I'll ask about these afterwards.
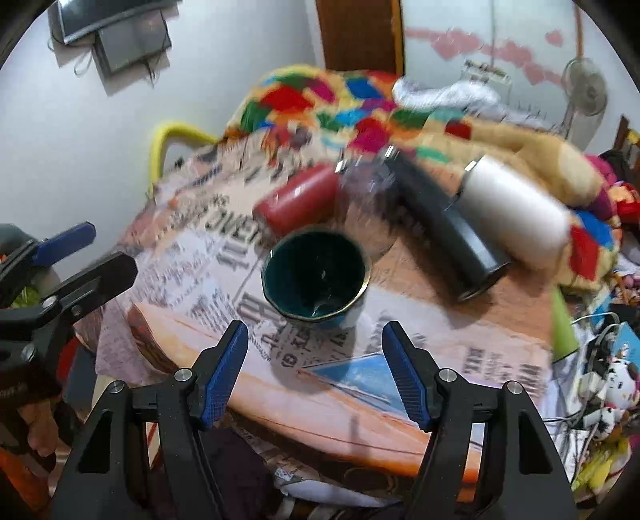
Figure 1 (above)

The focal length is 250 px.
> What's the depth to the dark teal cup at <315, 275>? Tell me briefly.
201 mm.
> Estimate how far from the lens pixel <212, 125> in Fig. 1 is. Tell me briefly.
1326 mm.
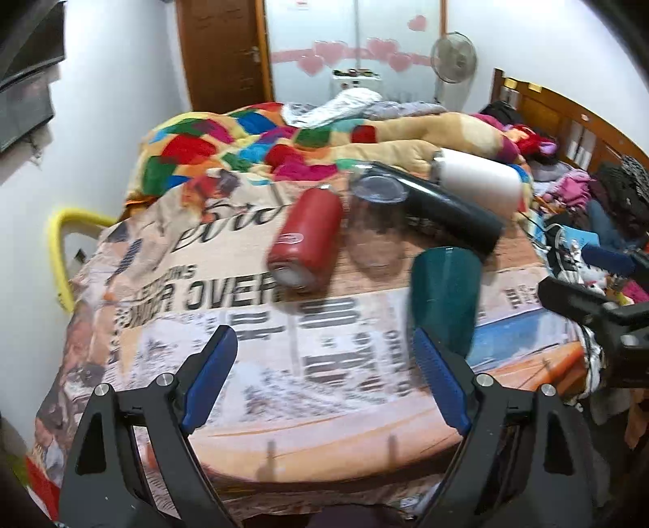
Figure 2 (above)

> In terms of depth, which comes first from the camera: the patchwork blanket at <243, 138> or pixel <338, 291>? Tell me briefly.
pixel <338, 291>
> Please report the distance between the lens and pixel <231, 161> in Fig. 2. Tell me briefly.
The depth is 655 mm.
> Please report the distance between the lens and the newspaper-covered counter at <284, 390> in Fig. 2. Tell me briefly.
192 mm from the camera.
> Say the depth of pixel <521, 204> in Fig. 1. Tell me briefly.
179 mm.
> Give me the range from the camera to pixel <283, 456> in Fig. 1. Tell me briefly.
About 276 mm from the camera.
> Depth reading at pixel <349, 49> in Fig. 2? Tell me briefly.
1441 mm or so.
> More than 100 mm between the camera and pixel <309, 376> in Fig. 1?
Yep
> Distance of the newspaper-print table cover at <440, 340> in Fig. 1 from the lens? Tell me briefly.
About 199 mm.
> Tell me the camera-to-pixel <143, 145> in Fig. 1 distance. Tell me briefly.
About 953 mm.
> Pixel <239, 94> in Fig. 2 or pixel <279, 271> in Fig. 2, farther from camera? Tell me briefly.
Pixel <239, 94> in Fig. 2 is further.
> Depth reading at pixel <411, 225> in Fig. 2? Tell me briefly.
It's roughly 292 mm from the lens.
